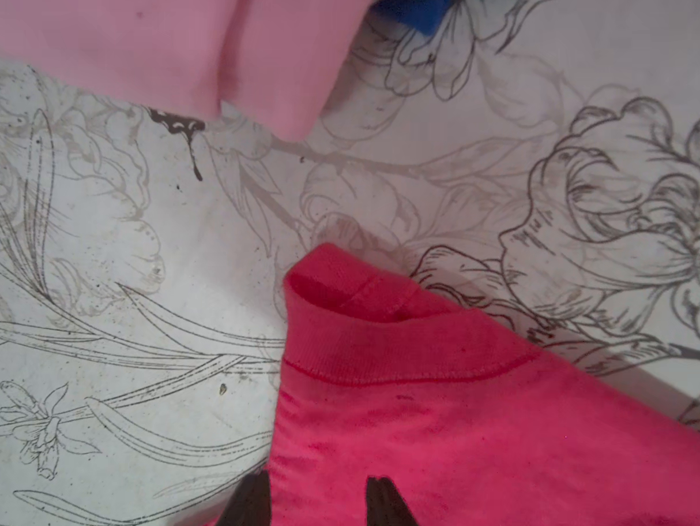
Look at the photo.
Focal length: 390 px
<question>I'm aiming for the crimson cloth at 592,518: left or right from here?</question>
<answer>Right, no doubt.</answer>
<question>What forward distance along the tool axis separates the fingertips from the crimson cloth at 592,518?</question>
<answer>15 mm in the pointing direction.</answer>
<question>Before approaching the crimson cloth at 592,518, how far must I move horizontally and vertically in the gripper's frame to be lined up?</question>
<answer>The gripper should go 86 mm to the right and 31 mm down.</answer>
